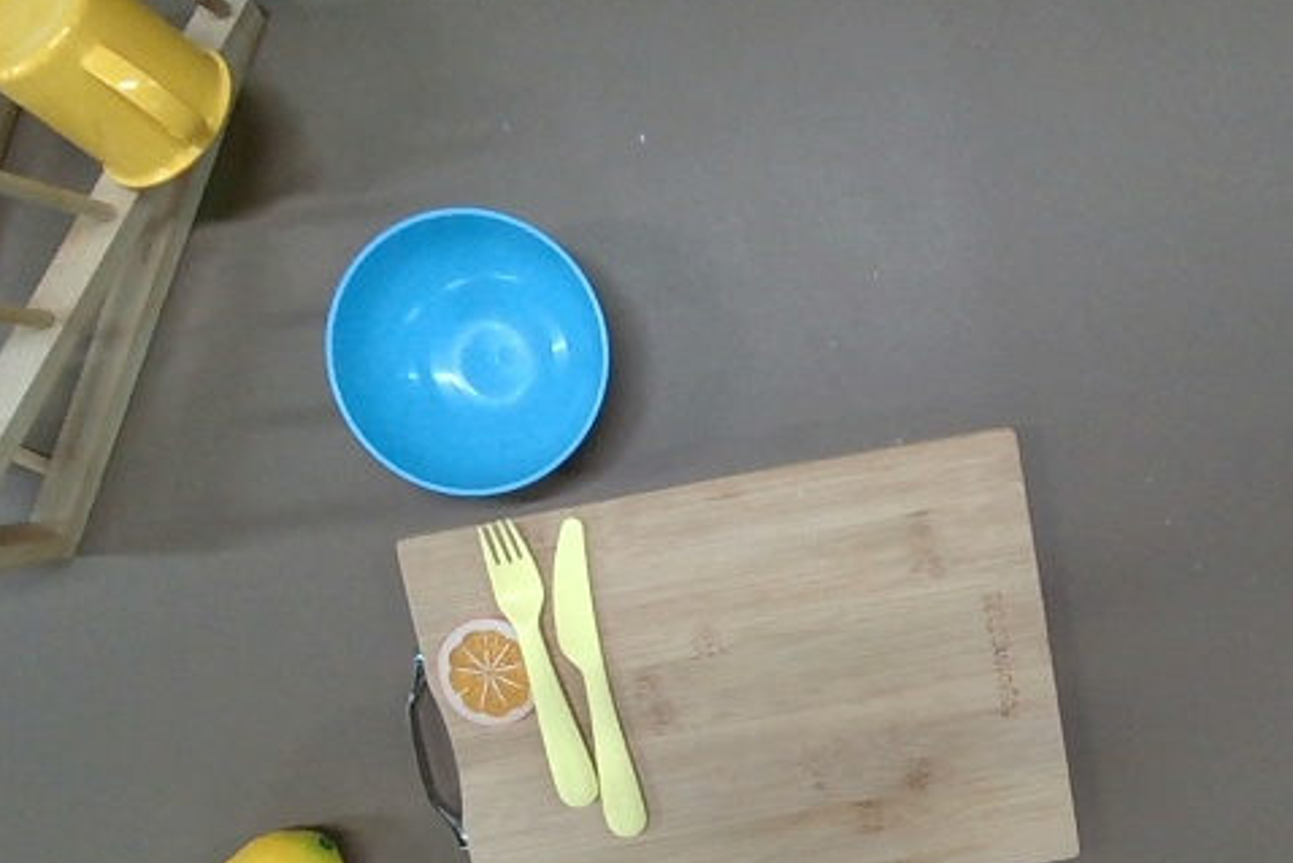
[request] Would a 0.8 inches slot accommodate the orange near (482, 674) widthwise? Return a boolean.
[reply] false
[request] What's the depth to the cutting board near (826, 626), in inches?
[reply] 21.8
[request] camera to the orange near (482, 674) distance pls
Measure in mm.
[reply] 555
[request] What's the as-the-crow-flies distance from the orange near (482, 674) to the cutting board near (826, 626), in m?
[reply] 0.184
